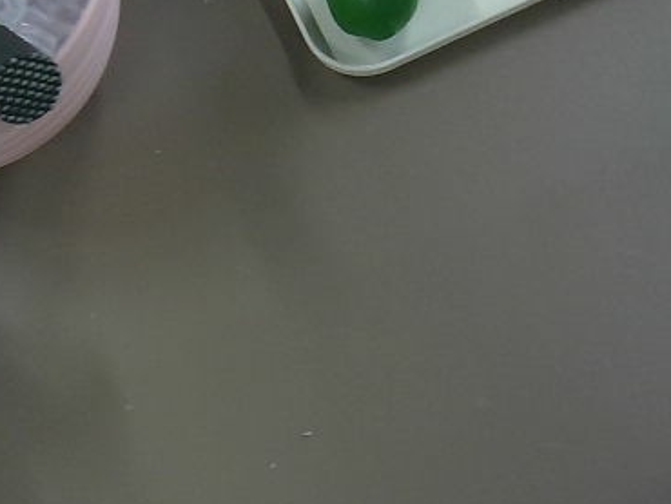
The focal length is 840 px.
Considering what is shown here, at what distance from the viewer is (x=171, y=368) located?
41.4cm

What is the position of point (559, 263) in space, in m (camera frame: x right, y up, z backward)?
(0.109, -0.006, -0.417)

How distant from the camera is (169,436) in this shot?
15.86 inches

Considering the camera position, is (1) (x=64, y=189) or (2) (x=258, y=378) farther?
(1) (x=64, y=189)

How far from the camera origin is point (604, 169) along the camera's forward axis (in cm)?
43.2

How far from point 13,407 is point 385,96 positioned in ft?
0.82

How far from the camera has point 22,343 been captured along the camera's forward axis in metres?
0.42

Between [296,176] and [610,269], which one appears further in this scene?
[296,176]

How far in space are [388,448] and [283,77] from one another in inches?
8.12

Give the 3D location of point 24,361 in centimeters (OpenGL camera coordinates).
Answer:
(-15.8, -5.6, -42.1)

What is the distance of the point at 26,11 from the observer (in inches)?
16.46

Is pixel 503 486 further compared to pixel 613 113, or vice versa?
pixel 613 113

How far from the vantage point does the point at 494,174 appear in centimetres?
43.5

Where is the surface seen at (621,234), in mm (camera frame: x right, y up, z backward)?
(139, 8, -420)

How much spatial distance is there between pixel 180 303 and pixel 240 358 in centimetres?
4.3

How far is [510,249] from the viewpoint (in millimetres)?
421

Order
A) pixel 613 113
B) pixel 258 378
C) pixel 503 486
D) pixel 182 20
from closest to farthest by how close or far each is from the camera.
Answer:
pixel 503 486, pixel 258 378, pixel 613 113, pixel 182 20

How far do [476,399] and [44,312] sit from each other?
22.2 cm

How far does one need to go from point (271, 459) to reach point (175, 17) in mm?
253

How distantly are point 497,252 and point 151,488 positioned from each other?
0.20 m

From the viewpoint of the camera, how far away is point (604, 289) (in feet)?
1.35

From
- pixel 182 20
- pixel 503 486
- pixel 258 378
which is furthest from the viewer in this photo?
pixel 182 20

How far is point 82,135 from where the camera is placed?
18.14 inches
